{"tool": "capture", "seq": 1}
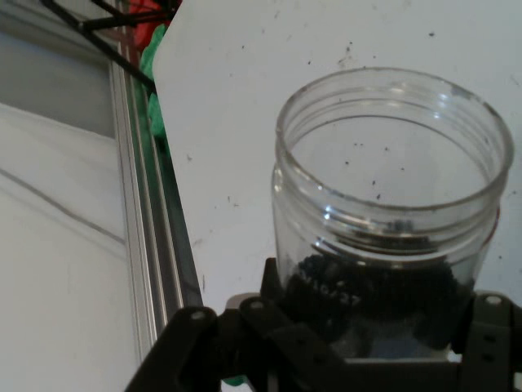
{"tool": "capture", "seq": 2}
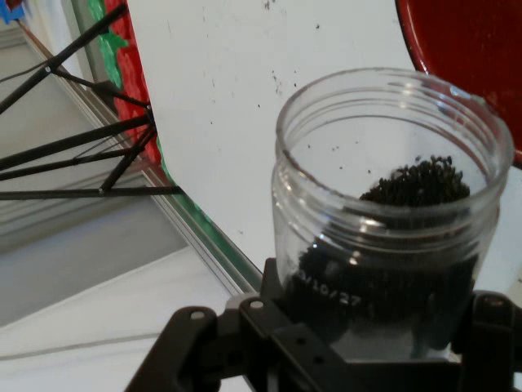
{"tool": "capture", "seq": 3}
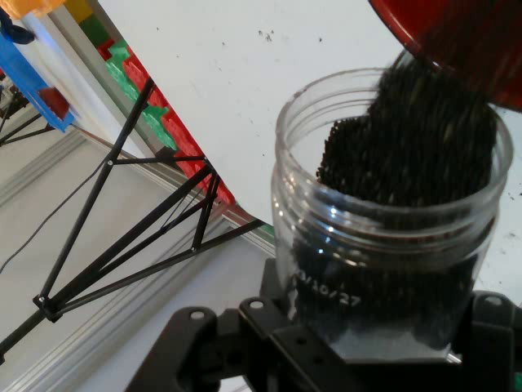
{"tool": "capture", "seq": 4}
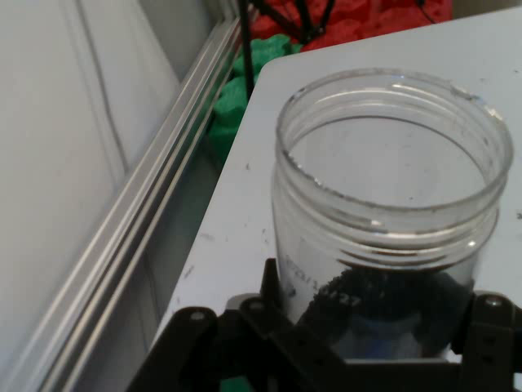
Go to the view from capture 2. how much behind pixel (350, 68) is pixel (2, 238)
29.3 inches
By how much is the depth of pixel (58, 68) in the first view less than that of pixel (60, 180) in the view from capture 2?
9.0 inches
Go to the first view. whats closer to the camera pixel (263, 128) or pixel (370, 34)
pixel (370, 34)
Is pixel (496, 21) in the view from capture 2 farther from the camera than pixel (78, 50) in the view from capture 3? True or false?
false
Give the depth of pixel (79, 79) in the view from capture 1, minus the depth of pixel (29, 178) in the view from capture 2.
-8.8 inches
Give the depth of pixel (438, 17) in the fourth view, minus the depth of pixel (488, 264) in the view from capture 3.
19.3 inches
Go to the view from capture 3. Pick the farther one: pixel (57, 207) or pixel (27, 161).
pixel (27, 161)
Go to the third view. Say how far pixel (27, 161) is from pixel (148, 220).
74.7 inches
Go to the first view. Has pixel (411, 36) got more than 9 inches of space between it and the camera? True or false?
true
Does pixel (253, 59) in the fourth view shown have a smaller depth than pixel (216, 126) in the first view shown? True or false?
false
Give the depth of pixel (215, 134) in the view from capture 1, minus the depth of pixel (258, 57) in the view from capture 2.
5.5 inches
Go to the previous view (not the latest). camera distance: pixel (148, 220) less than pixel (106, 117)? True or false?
true
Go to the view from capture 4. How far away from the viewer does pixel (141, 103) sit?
34.4 inches
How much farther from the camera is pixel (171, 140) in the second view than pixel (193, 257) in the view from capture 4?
9.3 inches
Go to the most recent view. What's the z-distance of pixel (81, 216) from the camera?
28.5 inches
